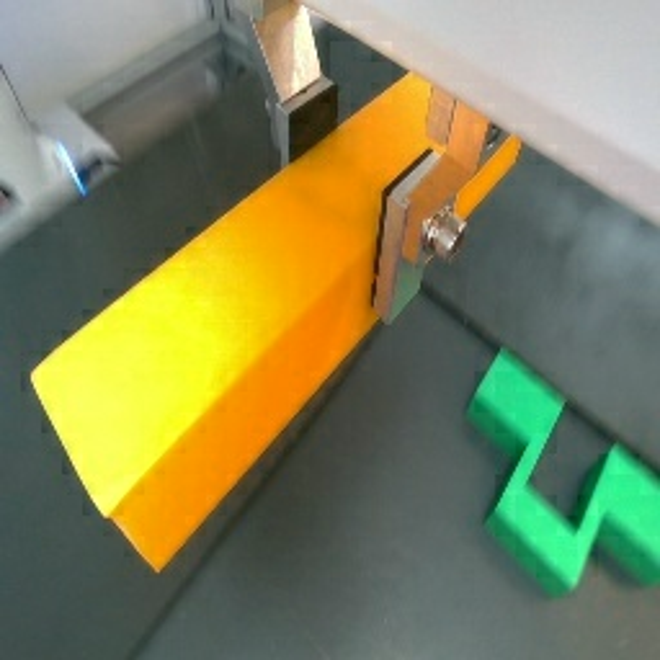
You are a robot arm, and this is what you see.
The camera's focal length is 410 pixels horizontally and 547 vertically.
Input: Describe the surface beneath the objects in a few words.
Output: A dark grey, flat surface
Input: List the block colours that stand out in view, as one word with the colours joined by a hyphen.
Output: Yellow-green
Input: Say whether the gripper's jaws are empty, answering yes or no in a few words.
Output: No, they aren't empty.
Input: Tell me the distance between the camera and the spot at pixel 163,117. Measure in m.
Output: 0.570 metres
